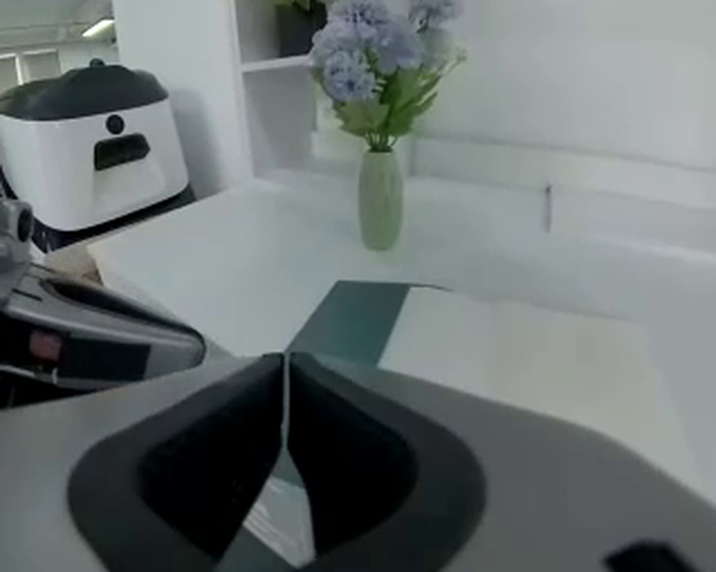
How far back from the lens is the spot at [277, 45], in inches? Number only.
22.5
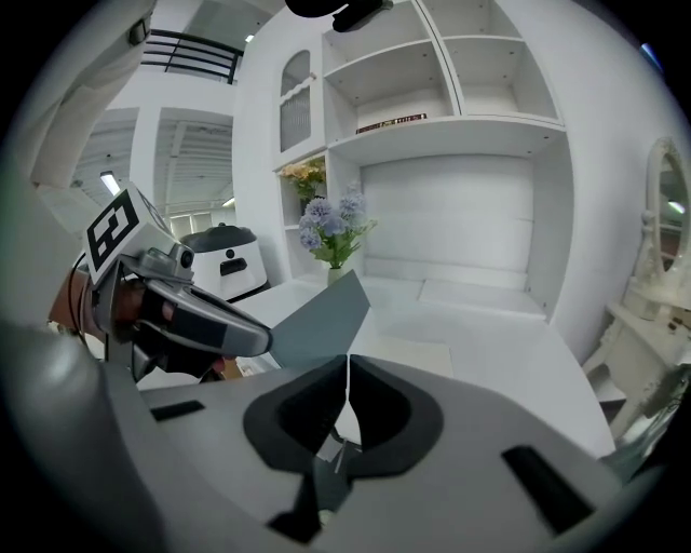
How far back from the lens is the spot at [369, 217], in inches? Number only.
28.2
